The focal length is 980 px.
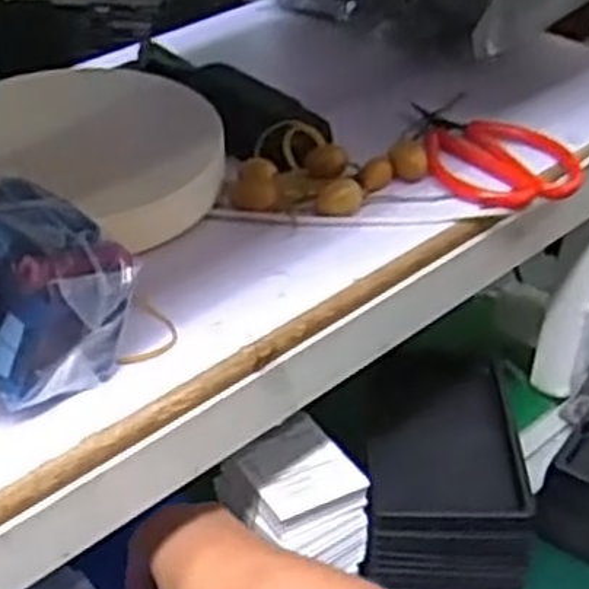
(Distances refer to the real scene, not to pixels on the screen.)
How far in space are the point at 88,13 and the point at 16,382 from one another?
0.83m

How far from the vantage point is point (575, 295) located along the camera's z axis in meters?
0.71

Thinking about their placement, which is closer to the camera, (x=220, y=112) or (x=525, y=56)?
(x=220, y=112)

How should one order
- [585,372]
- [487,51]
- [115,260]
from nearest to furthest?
[115,260], [487,51], [585,372]

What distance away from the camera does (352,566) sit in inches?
22.15

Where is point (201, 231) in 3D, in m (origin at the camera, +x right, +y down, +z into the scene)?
(-0.048, -0.032, 0.503)

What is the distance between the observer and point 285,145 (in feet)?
1.80

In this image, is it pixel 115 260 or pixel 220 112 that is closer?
pixel 115 260

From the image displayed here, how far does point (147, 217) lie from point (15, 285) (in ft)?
0.46

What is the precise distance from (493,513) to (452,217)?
0.17 m

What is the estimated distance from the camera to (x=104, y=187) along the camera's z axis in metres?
0.52

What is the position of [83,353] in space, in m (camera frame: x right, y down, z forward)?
(-0.085, 0.023, 0.387)

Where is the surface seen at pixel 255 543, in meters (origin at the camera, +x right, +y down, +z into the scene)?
(-0.018, 0.118, 0.457)

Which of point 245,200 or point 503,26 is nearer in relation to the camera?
point 245,200

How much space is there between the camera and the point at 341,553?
55.3 centimetres

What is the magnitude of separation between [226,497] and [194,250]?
0.15 m

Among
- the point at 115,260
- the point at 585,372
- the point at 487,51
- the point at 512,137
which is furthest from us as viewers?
the point at 585,372

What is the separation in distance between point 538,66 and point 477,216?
0.18 m

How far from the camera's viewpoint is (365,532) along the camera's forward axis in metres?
0.56

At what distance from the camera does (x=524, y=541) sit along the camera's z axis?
571 millimetres

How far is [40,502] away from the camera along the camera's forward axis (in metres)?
0.36

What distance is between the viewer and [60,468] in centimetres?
37.0

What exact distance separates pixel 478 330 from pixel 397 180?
0.24 meters
